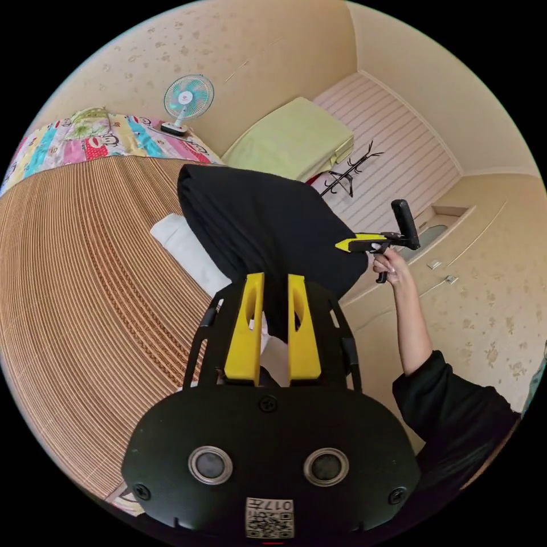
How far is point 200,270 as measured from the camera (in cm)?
29.5

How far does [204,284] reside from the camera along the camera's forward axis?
0.30m

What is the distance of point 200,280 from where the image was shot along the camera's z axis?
11.71 inches
